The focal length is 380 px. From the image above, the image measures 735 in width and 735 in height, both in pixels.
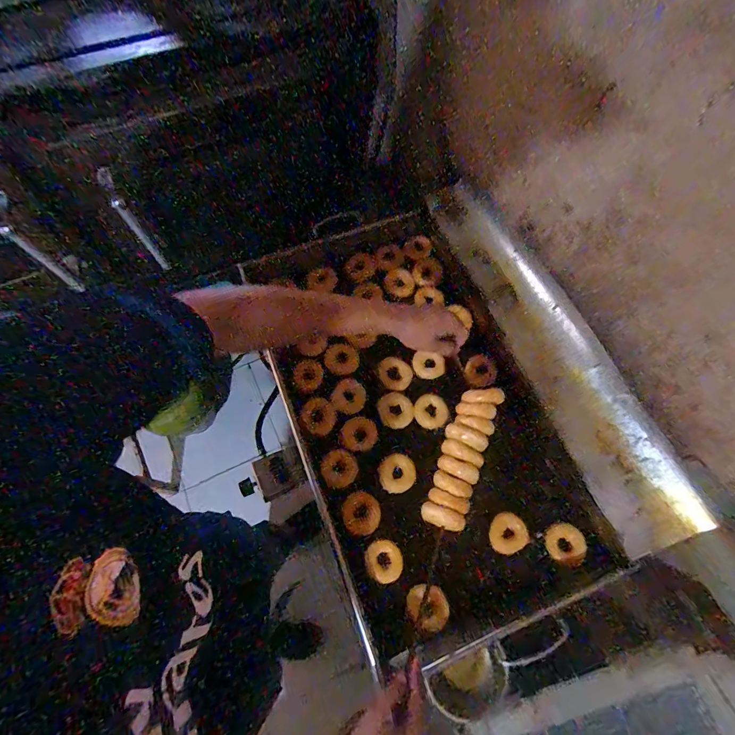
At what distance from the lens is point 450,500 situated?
645mm

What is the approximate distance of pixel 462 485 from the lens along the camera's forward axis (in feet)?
2.147

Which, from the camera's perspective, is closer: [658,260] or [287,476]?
[658,260]

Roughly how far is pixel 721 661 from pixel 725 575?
127mm

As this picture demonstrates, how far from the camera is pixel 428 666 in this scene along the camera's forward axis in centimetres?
59.4

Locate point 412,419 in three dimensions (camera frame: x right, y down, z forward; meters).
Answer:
(0.098, 0.111, 0.815)

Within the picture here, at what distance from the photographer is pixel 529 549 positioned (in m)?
0.735

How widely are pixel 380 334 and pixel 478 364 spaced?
225 mm

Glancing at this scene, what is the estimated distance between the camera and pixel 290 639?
0.620m

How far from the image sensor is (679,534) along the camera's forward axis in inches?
25.28

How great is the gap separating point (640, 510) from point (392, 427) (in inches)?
18.60

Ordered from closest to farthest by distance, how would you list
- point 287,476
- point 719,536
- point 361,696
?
point 361,696 → point 719,536 → point 287,476

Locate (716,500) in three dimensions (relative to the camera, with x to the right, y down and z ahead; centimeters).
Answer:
(57.3, 21.8, 62.4)

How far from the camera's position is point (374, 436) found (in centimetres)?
81.2

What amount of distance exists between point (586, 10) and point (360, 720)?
1.009 metres

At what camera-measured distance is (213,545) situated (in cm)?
67.4

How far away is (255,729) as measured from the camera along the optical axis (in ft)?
1.766

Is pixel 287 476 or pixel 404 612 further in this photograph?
pixel 287 476

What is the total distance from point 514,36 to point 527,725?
0.998 m

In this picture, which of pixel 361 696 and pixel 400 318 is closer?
pixel 361 696

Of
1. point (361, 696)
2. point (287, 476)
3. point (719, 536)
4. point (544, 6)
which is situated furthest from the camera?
point (287, 476)

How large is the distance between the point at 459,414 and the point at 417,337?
0.790ft

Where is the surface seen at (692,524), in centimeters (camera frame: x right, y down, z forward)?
(54.5, 26.3, 63.6)
